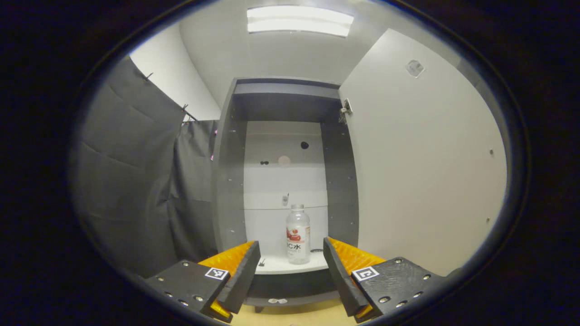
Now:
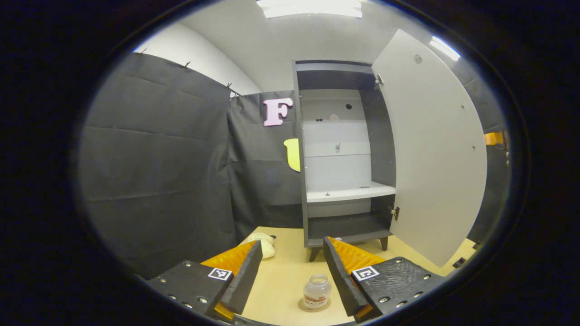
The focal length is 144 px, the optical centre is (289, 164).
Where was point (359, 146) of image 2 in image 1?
[313, 197]
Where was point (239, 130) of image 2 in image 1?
[184, 161]
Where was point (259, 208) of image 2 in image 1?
[204, 251]
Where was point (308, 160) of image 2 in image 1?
[247, 213]
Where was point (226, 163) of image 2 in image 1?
[166, 198]
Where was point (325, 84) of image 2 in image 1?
[277, 115]
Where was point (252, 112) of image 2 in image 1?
[201, 142]
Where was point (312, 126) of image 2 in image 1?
[255, 170]
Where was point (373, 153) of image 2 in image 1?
[331, 206]
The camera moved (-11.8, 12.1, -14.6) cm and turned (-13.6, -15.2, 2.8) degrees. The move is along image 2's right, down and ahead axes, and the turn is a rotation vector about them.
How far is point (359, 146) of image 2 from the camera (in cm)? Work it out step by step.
In image 1: (313, 197)
Lens distortion: too large to triangulate
Estimated depth ≈ 73.3 cm
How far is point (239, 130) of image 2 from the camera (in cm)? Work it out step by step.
In image 1: (184, 161)
Lens distortion: too large to triangulate
Estimated depth ≈ 129.0 cm
